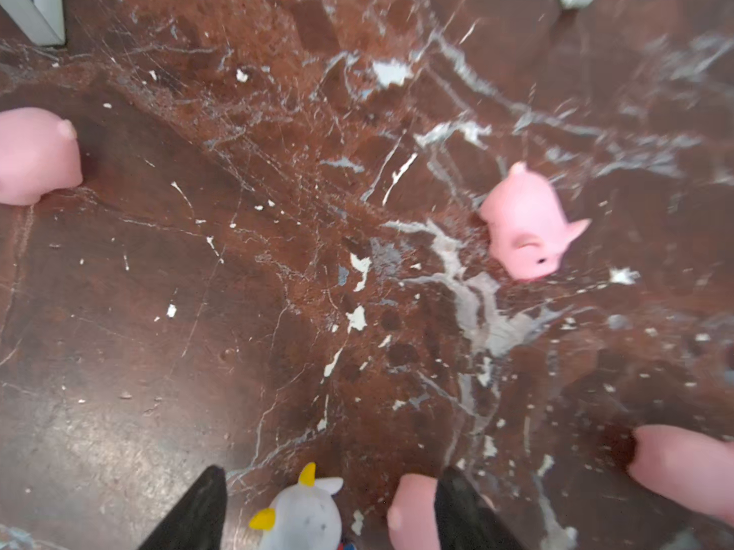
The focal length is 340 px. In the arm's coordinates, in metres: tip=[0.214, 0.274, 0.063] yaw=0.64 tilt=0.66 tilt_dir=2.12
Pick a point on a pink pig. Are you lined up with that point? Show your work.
Pink pig: at (413, 522)
Going straight down, the gripper lands at: (314, 436)
Error right in the image: about 0.036 m
Error up in the image: about -0.025 m
Image right, in the arm's axes = (cos(yaw), sin(yaw)) = (cos(0.64), sin(0.64)) = (0.802, 0.597)
Image up, in the arm's axes = (-sin(yaw), cos(yaw)) = (-0.597, 0.802)
Move = error right * image right + error up * image up = 0.036 * (0.802, 0.597) + (-0.025) * (-0.597, 0.802) = (0.044, 0.001) m
Goal = tip + move = (0.214, 0.274) + (0.044, 0.001) = (0.258, 0.275) m
Length of the move = sqrt(0.044^2 + 0.001^2) = 0.044 m
Lined up (within 0.02 m)? 0.044 >= 0.02, so no
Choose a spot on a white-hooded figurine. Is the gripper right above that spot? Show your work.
White-hooded figurine: at (305, 527)
Going straight down, the gripper lands at: (314, 436)
Error right in the image: about -0.004 m
Error up in the image: about -0.024 m
Image right, in the arm's axes = (cos(yaw), sin(yaw)) = (cos(0.64), sin(0.64)) = (0.802, 0.597)
Image up, in the arm's axes = (-sin(yaw), cos(yaw)) = (-0.597, 0.802)
Move = error right * image right + error up * image up = -0.004 * (0.802, 0.597) + (-0.024) * (-0.597, 0.802) = (0.011, -0.022) m
Goal = tip + move = (0.214, 0.274) + (0.011, -0.022) = (0.225, 0.252) m
Length of the move = sqrt(0.011^2 + (-0.022)^2) = 0.025 m
Lined up (within 0.02 m)? 0.025 >= 0.02, so no
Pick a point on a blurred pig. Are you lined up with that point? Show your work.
Blurred pig: at (697, 474)
Going straight down, the gripper lands at: (314, 436)
Error right in the image: about 0.159 m
Error up in the image: about -0.014 m
Image right, in the arm's axes = (cos(yaw), sin(yaw)) = (cos(0.64), sin(0.64)) = (0.802, 0.597)
Image up, in the arm's axes = (-sin(yaw), cos(yaw)) = (-0.597, 0.802)
Move = error right * image right + error up * image up = 0.159 * (0.802, 0.597) + (-0.014) * (-0.597, 0.802) = (0.136, 0.084) m
Goal = tip + move = (0.214, 0.274) + (0.136, 0.084) = (0.350, 0.358) m
Length of the move = sqrt(0.136^2 + 0.084^2) = 0.160 m
Lined up (within 0.02 m)? 0.160 >= 0.02, so no
